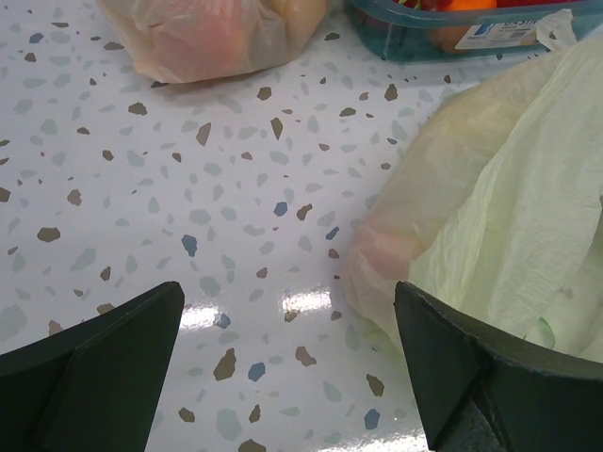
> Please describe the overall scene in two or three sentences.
A white surface speckled with grey, brown and blue flecks holds two thin, translucent bags, one at the upper left and one at the right, with pinkish-orange contents showing through. A bluish clear plastic container with red and orange items inside and a label on its side is partly visible at the upper right.
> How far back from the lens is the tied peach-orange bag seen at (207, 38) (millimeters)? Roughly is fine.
approx. 313 mm
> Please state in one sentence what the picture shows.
The picture shows a robotic or hand-held gripper's view of thin, translucent bags and a clear plastic container on a speckled white surface.
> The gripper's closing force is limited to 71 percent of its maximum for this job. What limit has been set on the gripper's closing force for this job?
71 percent of maximum
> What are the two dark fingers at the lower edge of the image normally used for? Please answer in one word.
Grasping
